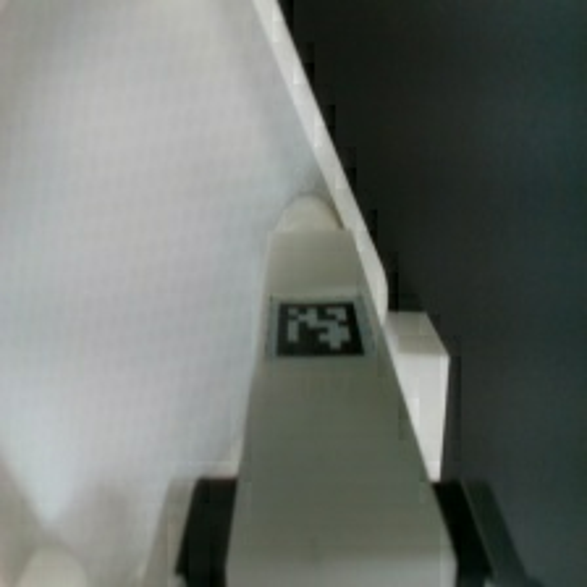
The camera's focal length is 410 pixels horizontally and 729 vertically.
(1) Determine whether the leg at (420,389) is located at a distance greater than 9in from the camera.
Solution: no
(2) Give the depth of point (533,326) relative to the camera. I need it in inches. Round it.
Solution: ~8in
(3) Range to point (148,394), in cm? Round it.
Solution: ~20cm
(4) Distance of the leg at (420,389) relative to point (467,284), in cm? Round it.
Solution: ~5cm
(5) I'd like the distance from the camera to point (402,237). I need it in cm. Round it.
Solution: ~19cm
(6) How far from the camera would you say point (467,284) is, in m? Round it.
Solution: ~0.19m
